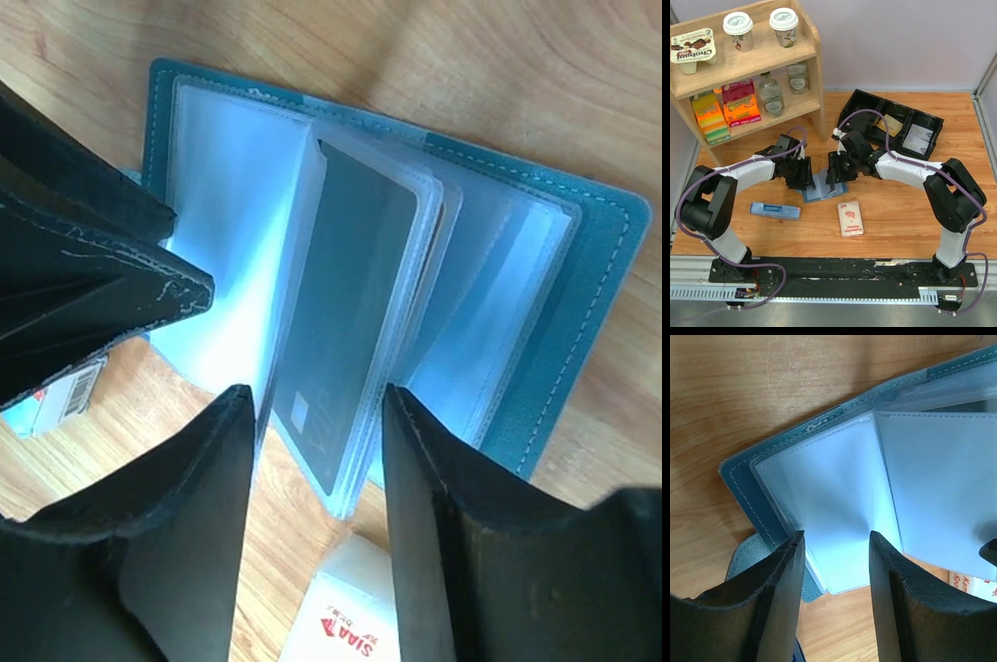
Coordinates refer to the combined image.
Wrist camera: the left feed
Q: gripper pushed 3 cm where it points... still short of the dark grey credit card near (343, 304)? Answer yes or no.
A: no
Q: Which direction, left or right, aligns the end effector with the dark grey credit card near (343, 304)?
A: right
